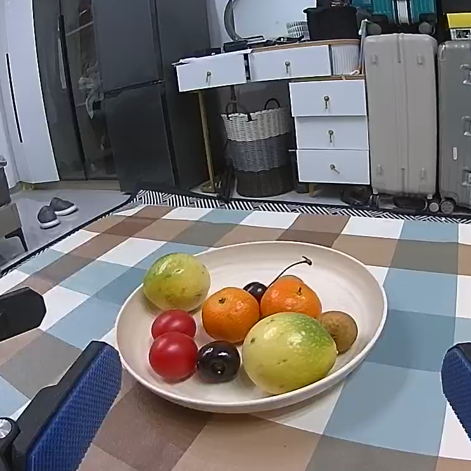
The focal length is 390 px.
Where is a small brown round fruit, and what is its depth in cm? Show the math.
Position in the image: (343, 327)
Opposite edges: (331, 311), (351, 345)
Apparent size = √((351 - 331)² + (345 - 311)²) = 39 px
Real size ≈ 2.6 cm
Distance from the camera = focal length × real size / apparent size = 390 × 2.6 / 39 = 26.0 cm
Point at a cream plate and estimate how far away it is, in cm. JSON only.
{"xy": [346, 287], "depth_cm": 31.6}
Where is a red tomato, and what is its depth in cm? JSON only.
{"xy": [173, 350], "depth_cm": 23.1}
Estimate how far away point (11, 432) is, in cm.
6.0
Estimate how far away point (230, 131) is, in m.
1.921
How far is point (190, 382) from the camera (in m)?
0.237
